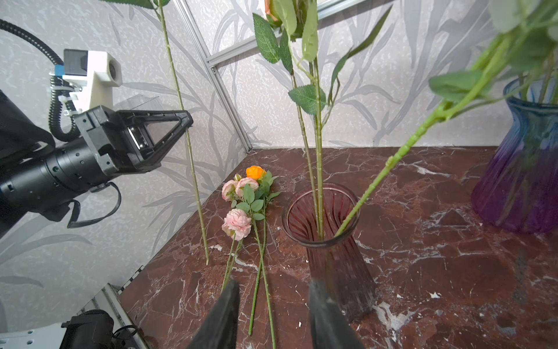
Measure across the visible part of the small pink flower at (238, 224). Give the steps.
Real size ~ 7.1 cm
Opposite edges: (226, 216), (249, 232)
Apparent size = sqrt((249 - 226)**2 + (232 - 216)**2) = 28 px
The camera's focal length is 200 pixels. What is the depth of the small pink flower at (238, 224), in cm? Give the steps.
Distance = focal length * real size / apparent size = 200 * 7.1 / 28 = 50.7 cm
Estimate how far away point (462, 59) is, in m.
0.443
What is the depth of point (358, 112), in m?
0.637
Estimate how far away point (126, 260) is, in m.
0.663
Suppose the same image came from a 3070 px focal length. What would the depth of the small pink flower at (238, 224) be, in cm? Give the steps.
Distance = focal length * real size / apparent size = 3070 * 7.1 / 28 = 778.5 cm
